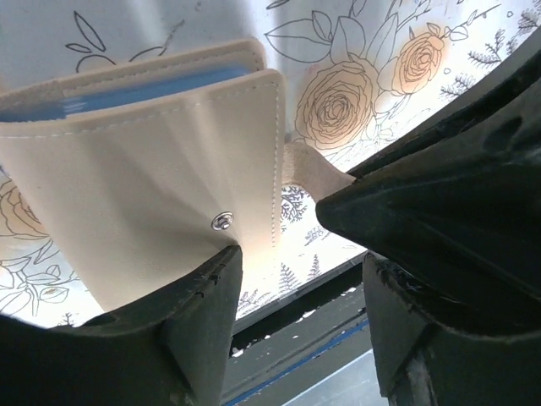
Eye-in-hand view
Which has the larger depth value, the spot at pixel (506,76) or the spot at pixel (309,154)? Answer: The spot at pixel (309,154).
Which has the larger depth value, the spot at pixel (221,269) or the spot at pixel (292,124)? Answer: The spot at pixel (292,124).
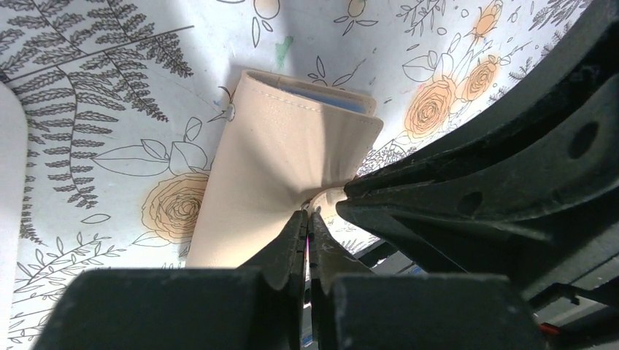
Which has the larger depth value, the spot at pixel (428,154) or the spot at pixel (532,103)? Answer: The spot at pixel (428,154).
Which has the larger depth value, the spot at pixel (352,97) or the spot at pixel (571,240)? Answer: The spot at pixel (352,97).
